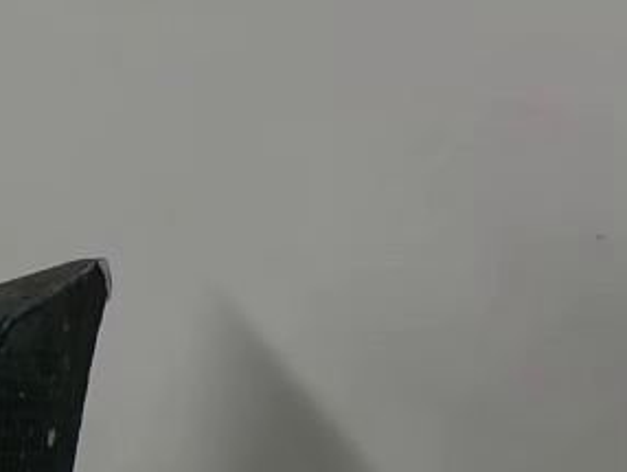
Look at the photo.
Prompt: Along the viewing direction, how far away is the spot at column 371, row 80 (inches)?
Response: 6 inches

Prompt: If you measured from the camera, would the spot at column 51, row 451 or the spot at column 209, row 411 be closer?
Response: the spot at column 51, row 451

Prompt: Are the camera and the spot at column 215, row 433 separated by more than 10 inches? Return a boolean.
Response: false

